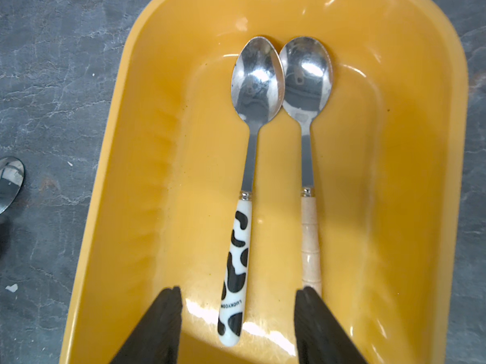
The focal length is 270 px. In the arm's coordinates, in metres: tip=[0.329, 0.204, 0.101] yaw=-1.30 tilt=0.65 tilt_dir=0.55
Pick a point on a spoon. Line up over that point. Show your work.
Spoon: at (257, 77)
Spot straight below the gripper: (266, 250)
Error right in the image ≈ -0.002 m
Error up in the image ≈ 0.103 m
Image right, in the arm's axes = (cos(yaw), sin(yaw)) = (cos(-1.30), sin(-1.30)) = (0.267, -0.964)
Image up, in the arm's axes = (-sin(yaw), cos(yaw)) = (0.964, 0.267)
Move = error right × image right + error up × image up = -0.002 × (0.267, -0.964) + 0.103 × (0.964, 0.267) = (0.099, 0.029) m
Target = tip + move = (0.329, 0.204) + (0.099, 0.029) = (0.428, 0.233) m
Length of the move = √(0.099² + 0.029²) = 0.103 m
Lined up before the move (within 0.02 m)? 0.103 ≥ 0.02, so no
